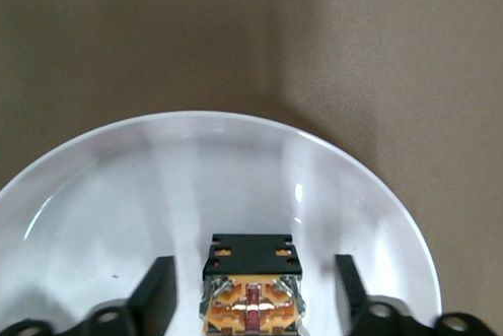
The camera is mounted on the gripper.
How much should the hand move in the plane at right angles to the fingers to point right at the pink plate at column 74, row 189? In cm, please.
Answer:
The move is 6.5cm left and 3.9cm up.
